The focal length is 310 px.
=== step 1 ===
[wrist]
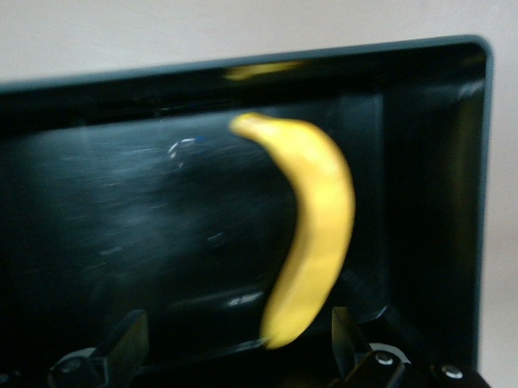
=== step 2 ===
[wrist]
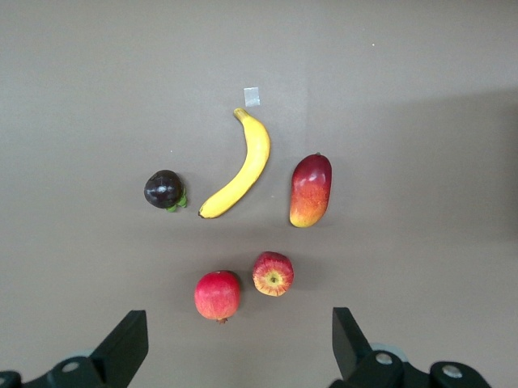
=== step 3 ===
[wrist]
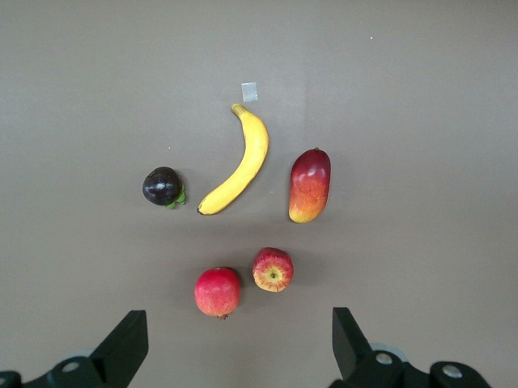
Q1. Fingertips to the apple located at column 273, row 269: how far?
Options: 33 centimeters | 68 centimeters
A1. 33 centimeters

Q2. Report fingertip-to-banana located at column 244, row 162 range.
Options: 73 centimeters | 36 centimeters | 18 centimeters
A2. 36 centimeters

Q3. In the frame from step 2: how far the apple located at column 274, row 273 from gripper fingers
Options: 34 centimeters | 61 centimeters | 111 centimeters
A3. 34 centimeters

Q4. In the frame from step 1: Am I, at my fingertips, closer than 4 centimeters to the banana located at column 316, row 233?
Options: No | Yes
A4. No

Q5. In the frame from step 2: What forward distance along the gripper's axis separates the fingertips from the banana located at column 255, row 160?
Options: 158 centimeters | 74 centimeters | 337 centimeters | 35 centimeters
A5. 35 centimeters

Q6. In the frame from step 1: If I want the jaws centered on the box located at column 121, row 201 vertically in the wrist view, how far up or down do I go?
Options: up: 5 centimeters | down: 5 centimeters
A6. up: 5 centimeters

